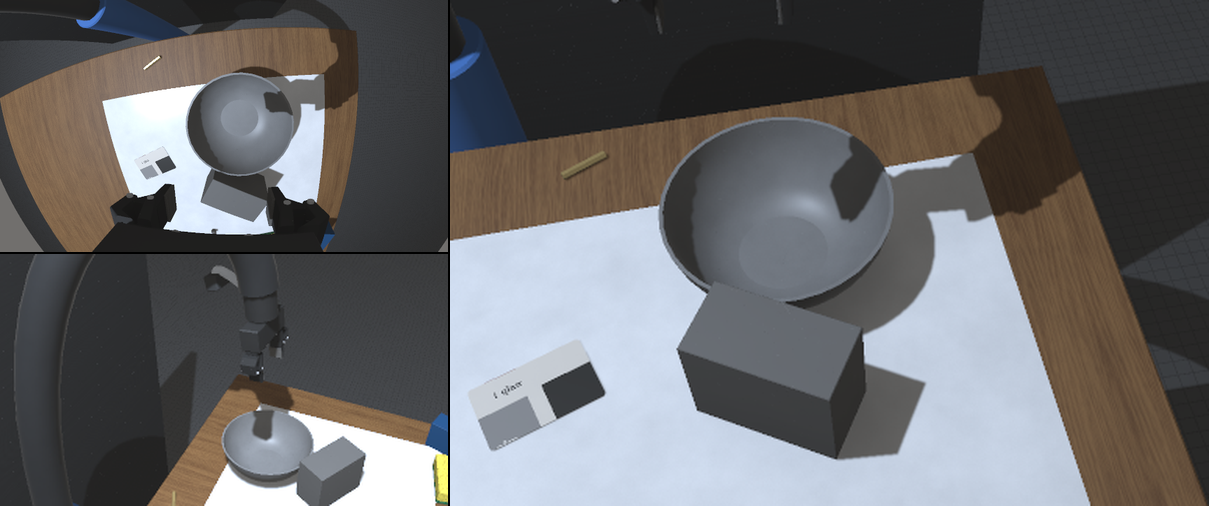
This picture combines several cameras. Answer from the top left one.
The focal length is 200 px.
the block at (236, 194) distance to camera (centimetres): 31
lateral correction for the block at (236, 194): right
